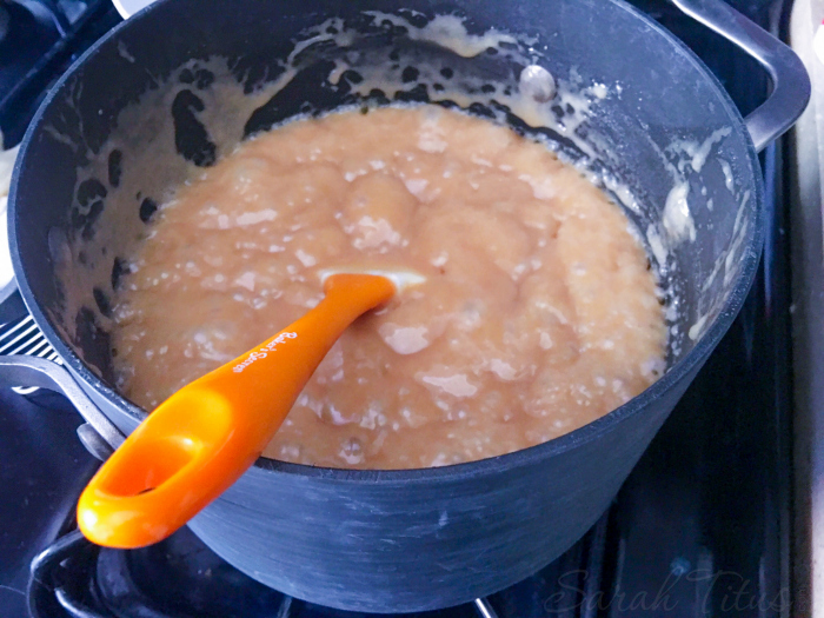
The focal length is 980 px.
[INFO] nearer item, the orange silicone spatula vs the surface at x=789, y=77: orange silicone spatula
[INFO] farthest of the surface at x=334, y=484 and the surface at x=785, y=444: surface at x=785, y=444
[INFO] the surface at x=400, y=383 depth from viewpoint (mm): 476
